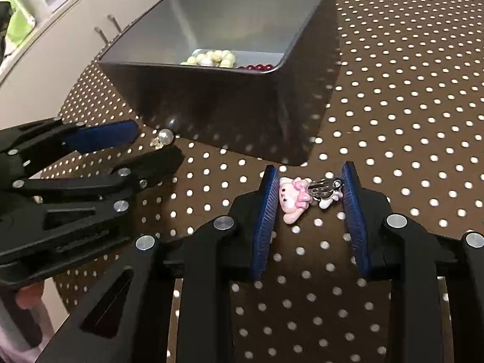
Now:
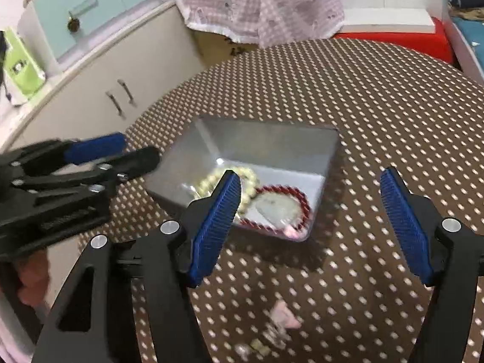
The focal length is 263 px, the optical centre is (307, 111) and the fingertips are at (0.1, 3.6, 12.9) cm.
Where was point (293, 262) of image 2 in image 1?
[269, 153]
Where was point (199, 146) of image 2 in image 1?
[174, 31]
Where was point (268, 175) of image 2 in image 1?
[248, 57]
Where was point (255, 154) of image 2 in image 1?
[236, 42]
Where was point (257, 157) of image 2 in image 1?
[238, 44]
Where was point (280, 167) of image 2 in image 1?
[263, 50]
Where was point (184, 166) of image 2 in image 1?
[153, 45]
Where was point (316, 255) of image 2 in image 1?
[301, 143]
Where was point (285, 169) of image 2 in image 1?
[268, 51]
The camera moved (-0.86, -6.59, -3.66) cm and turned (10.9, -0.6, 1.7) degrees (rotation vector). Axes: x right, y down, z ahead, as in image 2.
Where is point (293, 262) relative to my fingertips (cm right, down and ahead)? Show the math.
Match in image 1: (269, 153)
Lens distortion: too large to triangulate
Depth by eye ≈ 17.0 cm
Right of the camera ≈ -1.0 cm
Down from the camera ≈ 11.2 cm
Offset = (right, down, depth) - fingertips = (-1.0, 11.2, 17.0) - (0.1, 3.6, 12.9) = (-1.1, 7.6, 4.1) cm
Between the fingers? no
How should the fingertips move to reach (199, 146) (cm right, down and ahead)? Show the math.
Match in image 1: (174, 31)
Lens distortion: too large to triangulate
Depth by eye ≈ 24.9 cm
Right of the camera ≈ -10.9 cm
Down from the camera ≈ 3.6 cm
Offset = (right, down, depth) - fingertips = (-10.9, 3.6, 24.9) - (0.1, 3.6, 12.9) = (-11.0, 0.0, 12.0) cm
Between the fingers? no
